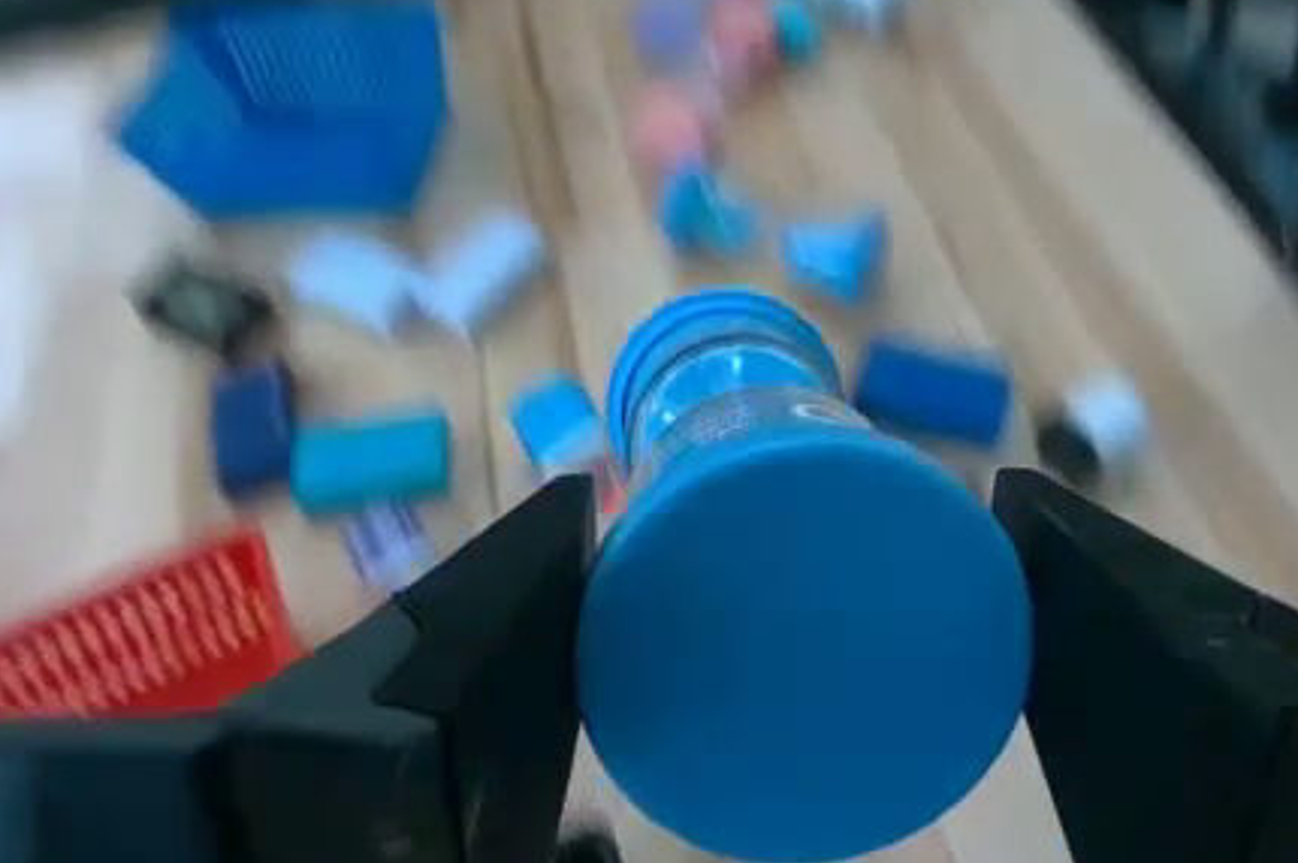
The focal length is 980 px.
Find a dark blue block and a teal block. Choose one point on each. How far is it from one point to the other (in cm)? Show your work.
Dark blue block: pixel (931, 390), depth ≈ 40.2 cm
Teal block: pixel (369, 463), depth ≈ 40.4 cm
Offset in the image plane ≈ 23.4 cm
Depth offset = 40.4 - 40.2 = 0.2 cm
Total distance = √(offset in the image plane² + depth offset²) = √(23.4² + 0.2²) = 23.4 cm
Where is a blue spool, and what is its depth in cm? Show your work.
Location: (804, 617)
Edge pixels: (600, 558), (1029, 609)
Size in the image = √((1029 - 600)² + (609 - 558)²) = 432 px
Physical size ≈ 3.9 cm
Distance = focal length × physical size / size in the image = 980 × 3.9 / 432 = 8.8 cm
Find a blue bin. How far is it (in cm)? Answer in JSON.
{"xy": [249, 95], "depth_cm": 56.3}
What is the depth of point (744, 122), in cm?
53.9
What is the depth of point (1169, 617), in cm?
7.1
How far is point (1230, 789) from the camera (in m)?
0.064
